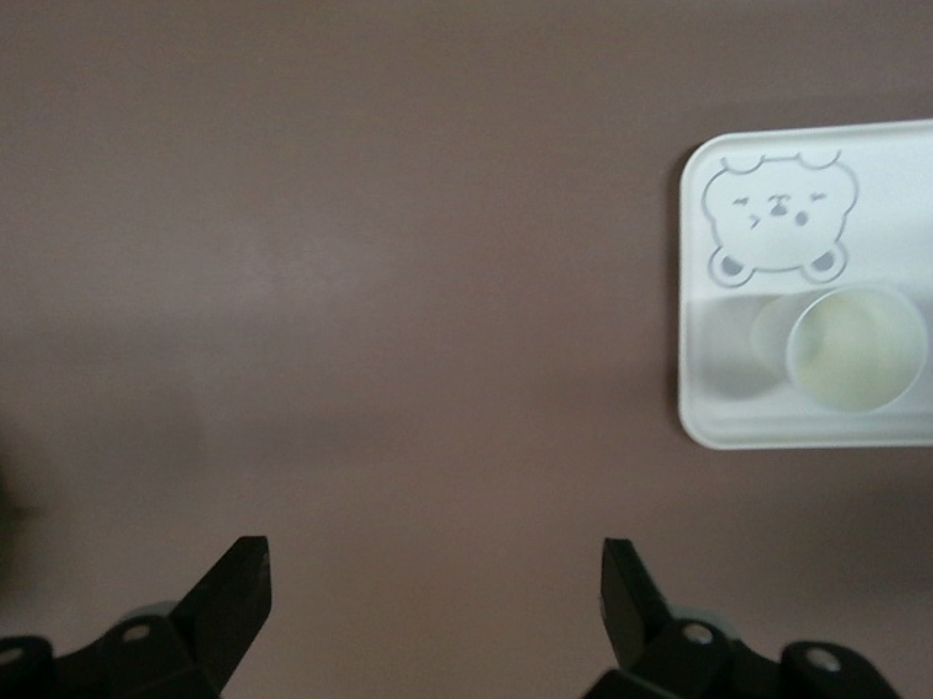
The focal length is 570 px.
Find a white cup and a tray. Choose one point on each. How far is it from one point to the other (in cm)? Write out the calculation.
White cup: pixel (850, 345), depth ≈ 40.1 cm
Tray: pixel (805, 210), depth ≈ 39.0 cm
Difference across the image ≈ 10.2 cm
Depth difference = 40.1 − 39.0 = 1.1 cm
Total distance = √(difference across the image² + depth difference²) = √(10.2² + 1.1²) = 10.3 cm
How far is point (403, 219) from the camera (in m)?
0.42
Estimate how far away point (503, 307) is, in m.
0.42
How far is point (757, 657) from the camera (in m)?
0.10
